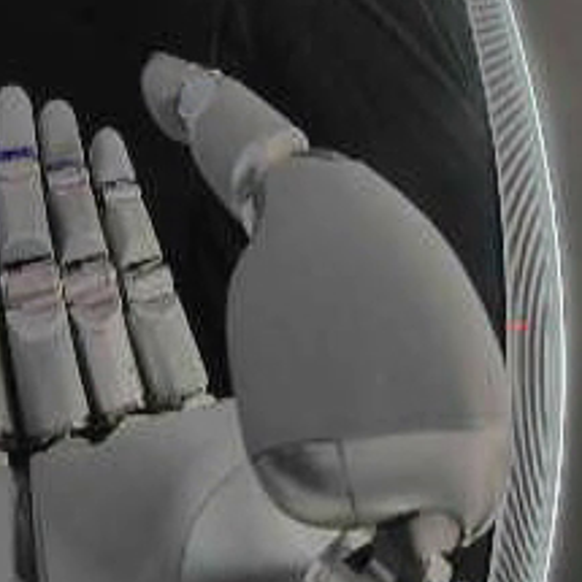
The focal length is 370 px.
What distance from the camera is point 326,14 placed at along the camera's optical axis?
35.61 inches

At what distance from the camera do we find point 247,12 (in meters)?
0.723

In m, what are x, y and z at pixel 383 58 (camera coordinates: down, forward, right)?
(-0.576, 1.058, 0.317)

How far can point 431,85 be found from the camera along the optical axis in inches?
48.99

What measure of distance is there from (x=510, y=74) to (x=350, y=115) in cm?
119.1

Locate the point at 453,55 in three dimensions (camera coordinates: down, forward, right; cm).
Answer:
(-79.1, 142.5, 76.5)

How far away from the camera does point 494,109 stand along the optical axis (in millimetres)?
1554

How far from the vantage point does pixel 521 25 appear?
1.472 m

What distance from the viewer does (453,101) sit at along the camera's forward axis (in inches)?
53.07

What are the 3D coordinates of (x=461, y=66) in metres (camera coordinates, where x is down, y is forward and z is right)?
(-0.772, 1.472, 0.822)

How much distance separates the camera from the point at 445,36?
4.603 feet

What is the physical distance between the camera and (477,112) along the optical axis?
4.950 ft

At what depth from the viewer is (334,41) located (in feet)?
2.994
